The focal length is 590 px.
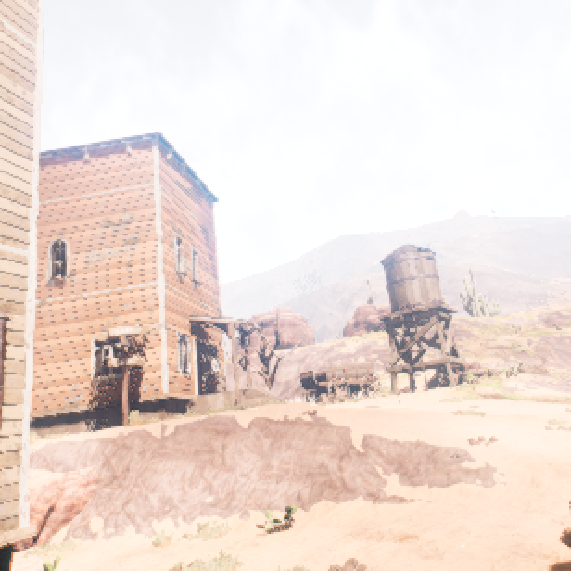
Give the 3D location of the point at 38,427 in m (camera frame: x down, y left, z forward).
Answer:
(4.78, 8.63, 22.73)

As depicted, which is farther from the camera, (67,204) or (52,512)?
(67,204)

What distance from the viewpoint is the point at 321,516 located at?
12501mm

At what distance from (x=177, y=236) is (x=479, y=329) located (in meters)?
26.8

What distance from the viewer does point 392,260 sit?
2788 cm

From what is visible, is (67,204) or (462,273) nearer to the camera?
(67,204)

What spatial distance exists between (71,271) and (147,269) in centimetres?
301

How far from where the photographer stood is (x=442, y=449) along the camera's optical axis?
1344cm

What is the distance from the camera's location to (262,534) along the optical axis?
1214 centimetres

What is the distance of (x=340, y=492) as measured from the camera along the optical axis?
13.1 meters

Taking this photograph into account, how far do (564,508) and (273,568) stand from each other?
466 cm

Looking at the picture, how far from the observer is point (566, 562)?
6959 mm

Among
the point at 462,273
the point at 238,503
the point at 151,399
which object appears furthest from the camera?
the point at 462,273

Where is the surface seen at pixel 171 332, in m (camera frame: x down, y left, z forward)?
(1.59, 4.18, 23.18)

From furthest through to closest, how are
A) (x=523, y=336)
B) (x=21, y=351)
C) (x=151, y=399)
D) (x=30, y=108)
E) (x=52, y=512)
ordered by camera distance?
(x=523, y=336) → (x=151, y=399) → (x=52, y=512) → (x=30, y=108) → (x=21, y=351)

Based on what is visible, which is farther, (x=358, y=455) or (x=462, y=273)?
(x=462, y=273)

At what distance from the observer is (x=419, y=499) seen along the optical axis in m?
12.3

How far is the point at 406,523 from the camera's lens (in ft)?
35.1

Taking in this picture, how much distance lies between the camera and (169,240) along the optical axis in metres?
24.2

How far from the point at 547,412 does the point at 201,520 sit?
11.8m

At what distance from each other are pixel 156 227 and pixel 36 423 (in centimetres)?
804

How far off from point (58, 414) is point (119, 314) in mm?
3914

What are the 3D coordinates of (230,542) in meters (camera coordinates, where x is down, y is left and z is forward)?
(4.58, 0.93, 11.81)
